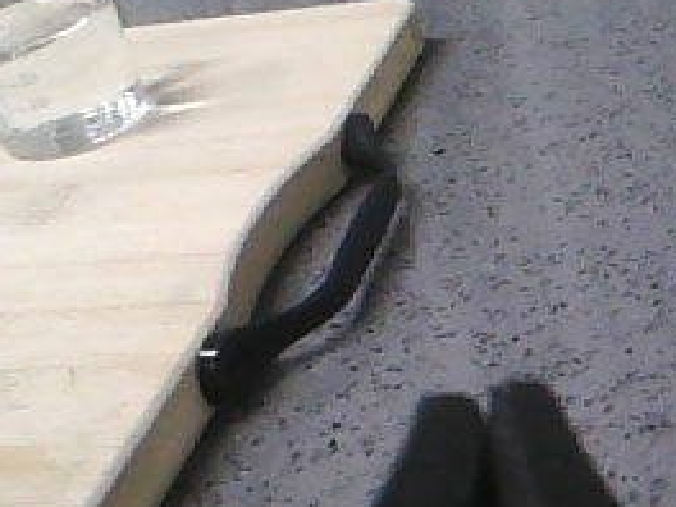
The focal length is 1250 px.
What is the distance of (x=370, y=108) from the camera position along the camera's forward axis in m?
0.362

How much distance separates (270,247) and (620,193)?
0.287ft

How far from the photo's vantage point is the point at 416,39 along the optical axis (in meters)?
0.405

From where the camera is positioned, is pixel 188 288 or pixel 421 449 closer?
pixel 421 449

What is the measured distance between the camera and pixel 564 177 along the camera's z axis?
0.319 metres

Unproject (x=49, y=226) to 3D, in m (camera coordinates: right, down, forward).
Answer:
(-0.071, -0.007, 0.328)

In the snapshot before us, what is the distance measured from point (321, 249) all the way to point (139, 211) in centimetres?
4.6

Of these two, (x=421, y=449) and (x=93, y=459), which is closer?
(x=421, y=449)

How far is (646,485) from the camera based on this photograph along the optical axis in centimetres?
22.0

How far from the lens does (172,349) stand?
262 mm

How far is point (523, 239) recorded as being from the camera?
0.980 ft

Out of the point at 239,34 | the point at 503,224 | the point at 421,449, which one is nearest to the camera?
the point at 421,449

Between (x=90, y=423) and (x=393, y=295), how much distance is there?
0.077 meters

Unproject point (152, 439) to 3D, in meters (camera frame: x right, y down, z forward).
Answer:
(-0.034, 0.034, 0.243)

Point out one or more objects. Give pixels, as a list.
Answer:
- glass beaker [39, 29]

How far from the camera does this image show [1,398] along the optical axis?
0.264 m

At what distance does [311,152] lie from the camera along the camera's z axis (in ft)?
1.079

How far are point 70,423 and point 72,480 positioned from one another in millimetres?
18
